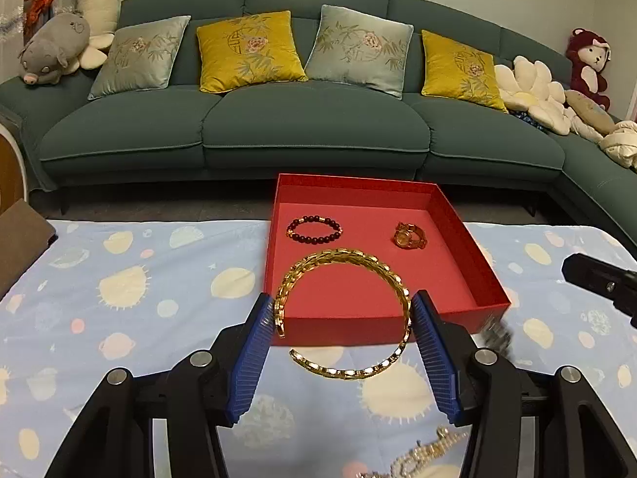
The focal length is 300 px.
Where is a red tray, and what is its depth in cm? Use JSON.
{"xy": [383, 326], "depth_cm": 25.3}
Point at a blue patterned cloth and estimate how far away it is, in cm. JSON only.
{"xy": [148, 297], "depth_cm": 27.2}
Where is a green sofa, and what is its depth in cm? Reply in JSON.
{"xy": [295, 131], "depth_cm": 82.9}
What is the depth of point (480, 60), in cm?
120.7
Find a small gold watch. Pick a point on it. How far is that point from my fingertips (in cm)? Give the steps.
Where the fingertips would meet: at (344, 303), depth ≈ 13.1 cm
Small gold watch: at (411, 236), depth ≈ 39.0 cm
Ahead = object depth − fingertip depth = 39.0 − 13.1 = 25.9 cm
Right of the fingertips ≈ 8.6 cm
Down from the fingertips ≈ -2.0 cm
Total distance = √(ahead² + right² + down²) = √(25.9² + 8.6² + (-2.0)²) = 27.4 cm
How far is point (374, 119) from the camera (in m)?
0.89
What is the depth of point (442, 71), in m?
1.17
